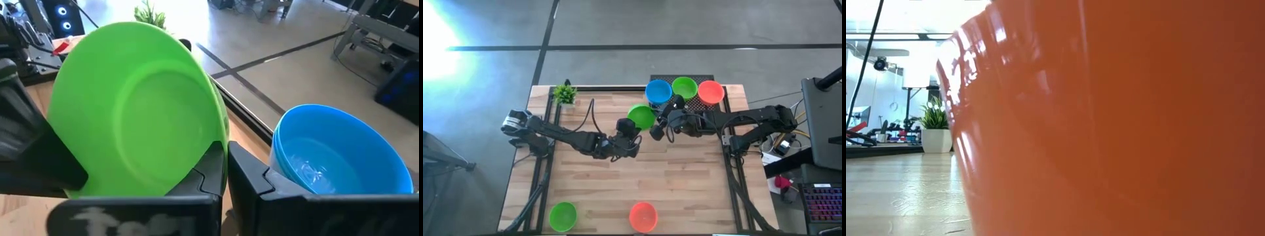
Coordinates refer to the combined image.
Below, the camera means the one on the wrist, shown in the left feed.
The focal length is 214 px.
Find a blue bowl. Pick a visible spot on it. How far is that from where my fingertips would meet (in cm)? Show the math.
Where the fingertips would meet: pixel (230, 153), depth ~ 10.9 cm
Blue bowl: pixel (334, 153), depth ~ 24.5 cm
Ahead = object depth - fingertip depth = 24.5 - 10.9 = 13.6 cm
Right of the fingertips ~ 13.4 cm
Down from the fingertips ~ 2.5 cm
Distance = sqrt(ahead**2 + right**2 + down**2) = sqrt(13.6**2 + 13.4**2 + 2.5**2) = 19.3 cm
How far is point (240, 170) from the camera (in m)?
0.077
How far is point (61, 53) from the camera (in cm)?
53.5
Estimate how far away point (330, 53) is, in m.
2.742
